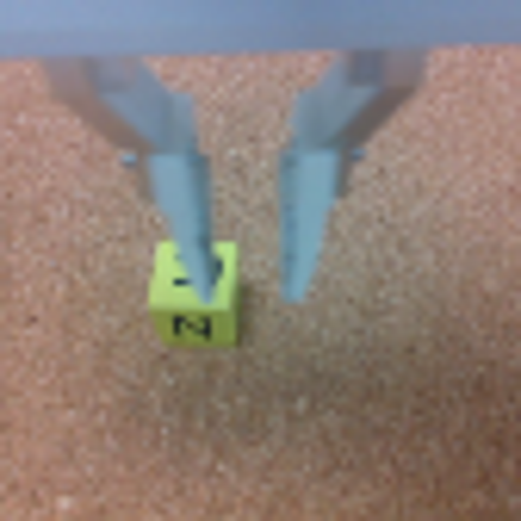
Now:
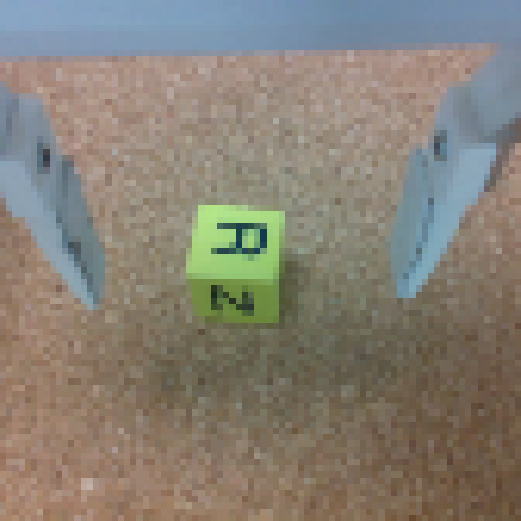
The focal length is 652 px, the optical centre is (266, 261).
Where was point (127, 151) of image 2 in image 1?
[90, 189]
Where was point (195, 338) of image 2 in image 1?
[160, 363]
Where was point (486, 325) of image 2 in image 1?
[424, 337]
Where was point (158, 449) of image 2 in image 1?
[128, 467]
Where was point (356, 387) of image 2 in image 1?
[308, 401]
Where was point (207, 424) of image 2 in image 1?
[173, 442]
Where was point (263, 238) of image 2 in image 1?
[219, 269]
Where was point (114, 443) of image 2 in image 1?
[87, 463]
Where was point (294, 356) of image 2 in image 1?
[252, 375]
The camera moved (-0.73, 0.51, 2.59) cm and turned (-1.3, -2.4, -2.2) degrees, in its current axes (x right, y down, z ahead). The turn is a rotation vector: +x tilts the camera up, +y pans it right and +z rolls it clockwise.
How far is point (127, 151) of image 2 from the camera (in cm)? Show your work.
Match in image 1: (90, 189)
Lens distortion: small
Corrected for the turn = (90, 189) rotated by (1.3, 2.4, 2.2) degrees = (122, 169)
Shift in y = 169 - 151 = 18 px
Pixels from centre = 169 - 261 = -92 px
Depth = (focal length * move down - pixels from centre * move ahead) / shift = (652 * 0.51 - (-92) * 2.59) / 18 = (332.52 - (-238.28)) / 18 = 570.8 / 18 = 31.7 cm
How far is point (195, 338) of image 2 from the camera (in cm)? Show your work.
Match in image 1: (160, 363)
Lens distortion: small
Corrected for the turn = (160, 363) rotated by (1.3, 2.4, 2.2) degrees = (185, 344)
Shift in x = 185 - 195 = -10 px
Pixels from centre = 185 - 266 = -81 px
Depth = (focal length * move right - pixels from centre * move ahead) / shift = (652 * (-0.73) - (-81) * 2.59) / (-10) = (-475.96 - (-209.79)) / (-10) = -266.17 / (-10) = 26.6 cm
